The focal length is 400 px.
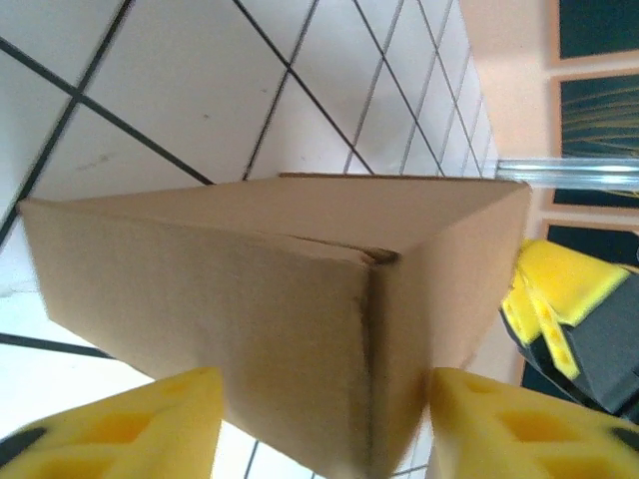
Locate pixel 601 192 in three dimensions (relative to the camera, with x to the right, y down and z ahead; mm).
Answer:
(526, -92, 724)

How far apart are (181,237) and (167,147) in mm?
125

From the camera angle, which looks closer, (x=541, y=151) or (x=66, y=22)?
(x=66, y=22)

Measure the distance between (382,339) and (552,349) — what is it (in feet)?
0.546

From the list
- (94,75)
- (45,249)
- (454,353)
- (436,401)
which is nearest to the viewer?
(436,401)

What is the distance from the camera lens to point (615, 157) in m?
0.695

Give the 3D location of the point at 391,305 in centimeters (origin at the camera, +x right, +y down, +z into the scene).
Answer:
(1.3, 1.1, 6.9)

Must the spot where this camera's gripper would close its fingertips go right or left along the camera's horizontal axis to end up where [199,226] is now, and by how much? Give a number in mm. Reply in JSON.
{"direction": "left", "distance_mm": 28}

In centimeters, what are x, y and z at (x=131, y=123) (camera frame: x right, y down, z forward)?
(-8.7, -5.5, 18.2)

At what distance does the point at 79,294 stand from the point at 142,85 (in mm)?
105

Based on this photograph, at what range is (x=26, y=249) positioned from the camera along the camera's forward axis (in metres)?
0.154

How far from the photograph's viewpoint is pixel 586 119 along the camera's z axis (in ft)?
2.071

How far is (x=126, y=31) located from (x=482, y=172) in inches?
26.17

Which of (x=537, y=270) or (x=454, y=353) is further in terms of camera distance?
(x=537, y=270)

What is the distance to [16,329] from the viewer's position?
0.155 metres

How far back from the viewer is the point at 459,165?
59.7 centimetres

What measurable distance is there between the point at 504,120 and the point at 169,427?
76.3 cm

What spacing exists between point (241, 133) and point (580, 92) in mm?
581

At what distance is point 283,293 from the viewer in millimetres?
76

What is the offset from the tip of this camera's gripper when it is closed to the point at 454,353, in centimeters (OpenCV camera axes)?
(3.7, -0.3, 1.7)

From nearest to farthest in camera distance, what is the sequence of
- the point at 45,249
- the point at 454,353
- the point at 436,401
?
the point at 436,401, the point at 454,353, the point at 45,249

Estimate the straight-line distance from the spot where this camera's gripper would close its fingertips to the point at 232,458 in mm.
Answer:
212

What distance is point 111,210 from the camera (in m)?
0.122

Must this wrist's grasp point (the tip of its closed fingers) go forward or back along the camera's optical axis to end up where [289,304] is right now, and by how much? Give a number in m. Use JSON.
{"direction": "back", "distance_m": 0.018}

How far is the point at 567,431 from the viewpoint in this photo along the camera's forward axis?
0.064 metres

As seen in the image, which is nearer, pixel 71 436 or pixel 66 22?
pixel 71 436

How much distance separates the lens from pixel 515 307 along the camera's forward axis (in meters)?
0.219
